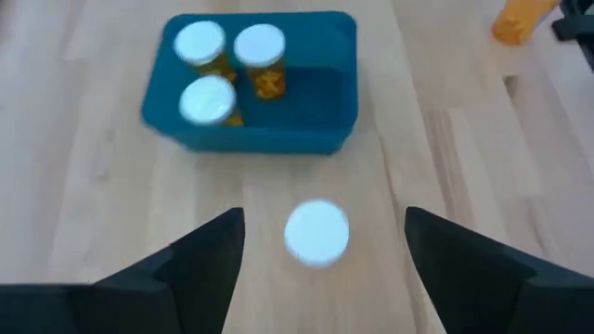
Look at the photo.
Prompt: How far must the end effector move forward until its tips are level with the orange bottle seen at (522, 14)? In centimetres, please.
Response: 24.0 cm

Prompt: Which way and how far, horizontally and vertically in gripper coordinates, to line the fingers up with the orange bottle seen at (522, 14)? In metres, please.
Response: right: 0.214 m, up: 0.100 m

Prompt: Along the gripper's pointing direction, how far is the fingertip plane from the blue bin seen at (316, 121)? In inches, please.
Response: 8.5 in

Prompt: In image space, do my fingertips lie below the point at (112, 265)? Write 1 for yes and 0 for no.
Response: 0

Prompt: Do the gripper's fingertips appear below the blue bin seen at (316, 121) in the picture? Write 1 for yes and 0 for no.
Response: 1

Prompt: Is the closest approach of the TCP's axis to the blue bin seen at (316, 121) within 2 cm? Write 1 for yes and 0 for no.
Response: 1

